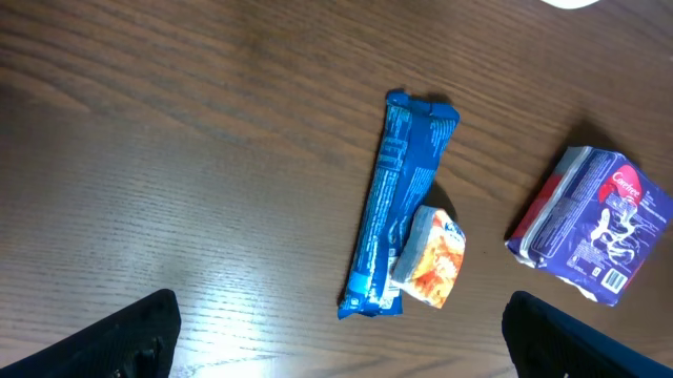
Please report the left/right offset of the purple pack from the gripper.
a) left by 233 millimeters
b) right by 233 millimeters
b
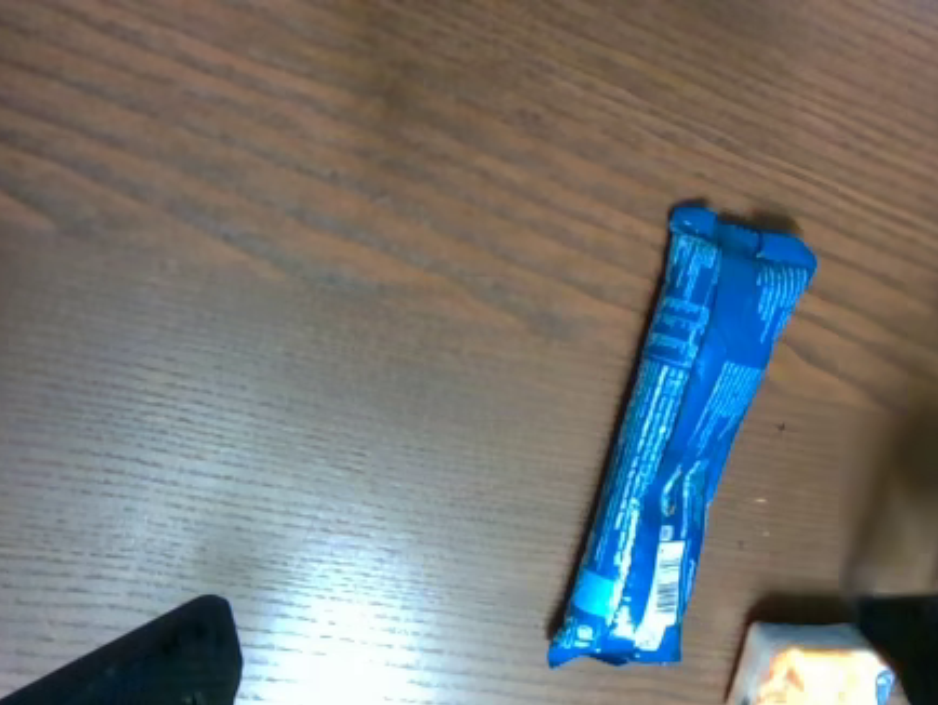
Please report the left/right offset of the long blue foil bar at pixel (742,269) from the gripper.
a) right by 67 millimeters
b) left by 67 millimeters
a
